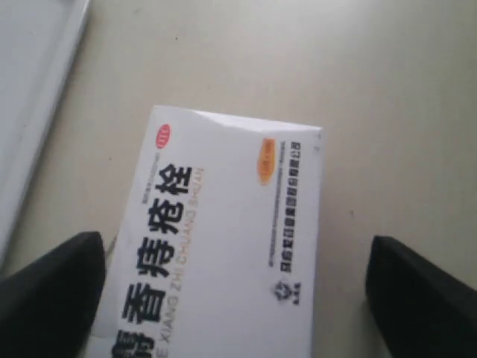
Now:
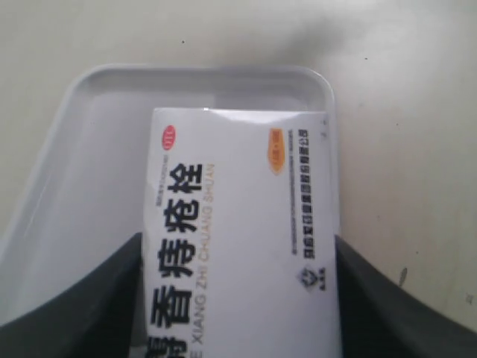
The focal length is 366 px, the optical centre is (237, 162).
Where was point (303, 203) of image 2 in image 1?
moved
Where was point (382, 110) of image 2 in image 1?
[165, 15]
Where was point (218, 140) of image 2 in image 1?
moved
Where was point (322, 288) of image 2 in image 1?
moved
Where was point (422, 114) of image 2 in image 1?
[215, 24]
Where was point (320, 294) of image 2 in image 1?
moved
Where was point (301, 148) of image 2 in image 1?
moved
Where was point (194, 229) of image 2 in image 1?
moved
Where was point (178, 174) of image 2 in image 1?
moved
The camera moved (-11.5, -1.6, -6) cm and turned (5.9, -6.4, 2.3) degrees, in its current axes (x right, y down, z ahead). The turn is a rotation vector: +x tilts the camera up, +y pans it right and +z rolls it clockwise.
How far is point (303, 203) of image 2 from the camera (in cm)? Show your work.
Same point in image 1: it moved, so can't triangulate
Depth ≈ 10.1 cm
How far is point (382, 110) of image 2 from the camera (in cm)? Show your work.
Same point in image 1: (165, 15)
Lens distortion: small
Without the rotation = (165, 15) rotated by (-5.9, 6.4, -2.3) degrees = (204, 61)
Parallax in x = 204 - 382 = -178 px
Pixels from centre = 204 - 237 = -33 px
Depth = (focal length * move right - pixels from centre * move ahead) / parallax = (366 * (-11.5) - (-33) * (-6)) / (-178) = (-4209 - 198) / (-178) = -4407 / (-178) = 24.8 cm
